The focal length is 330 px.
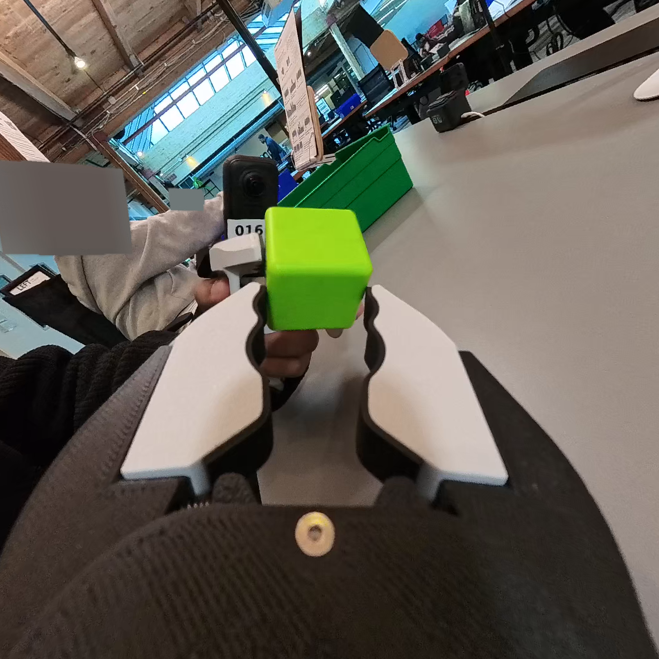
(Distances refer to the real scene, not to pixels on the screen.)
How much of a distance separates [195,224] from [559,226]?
97.1cm

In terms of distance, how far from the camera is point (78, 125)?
4.63 m

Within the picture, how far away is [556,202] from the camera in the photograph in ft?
0.89

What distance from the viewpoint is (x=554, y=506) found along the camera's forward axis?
0.206 feet

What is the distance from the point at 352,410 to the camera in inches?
9.91

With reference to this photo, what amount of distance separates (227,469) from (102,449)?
0.03m

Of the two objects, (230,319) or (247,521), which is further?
(230,319)

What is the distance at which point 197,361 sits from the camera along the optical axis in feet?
0.29

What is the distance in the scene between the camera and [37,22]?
3110 millimetres

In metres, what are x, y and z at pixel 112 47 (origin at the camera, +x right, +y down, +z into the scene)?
(-2.980, -3.874, 4.128)

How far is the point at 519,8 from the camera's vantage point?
4.702ft

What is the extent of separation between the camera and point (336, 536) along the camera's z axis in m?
0.05

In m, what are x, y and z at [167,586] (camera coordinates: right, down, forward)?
(-0.022, 0.035, 0.047)

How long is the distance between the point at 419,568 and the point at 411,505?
1.1 cm

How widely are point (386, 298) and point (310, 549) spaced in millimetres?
82

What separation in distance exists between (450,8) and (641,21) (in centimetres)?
573.9

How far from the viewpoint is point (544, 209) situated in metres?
0.28

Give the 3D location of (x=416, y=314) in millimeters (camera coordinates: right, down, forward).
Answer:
(29, -6, 111)

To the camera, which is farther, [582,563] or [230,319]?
[230,319]

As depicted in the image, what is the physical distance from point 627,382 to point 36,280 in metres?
1.67
